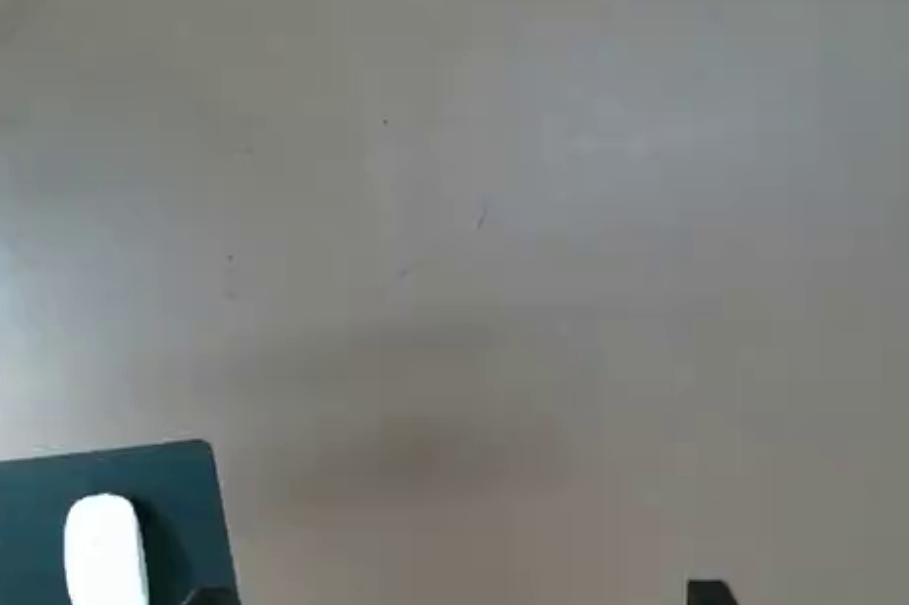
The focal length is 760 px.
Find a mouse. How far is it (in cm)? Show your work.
Location: (104, 564)
Edge pixels: (66, 568), (144, 561)
Size in pixels = √((144 − 66)² + (568 − 561)²) = 78 px
True size ≈ 5.9 cm
Depth = focal length × true size ÷ size in pixels = 760 × 5.9 ÷ 78 = 57.5 cm
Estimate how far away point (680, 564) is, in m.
0.606
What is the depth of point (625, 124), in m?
0.558
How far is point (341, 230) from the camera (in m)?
0.570
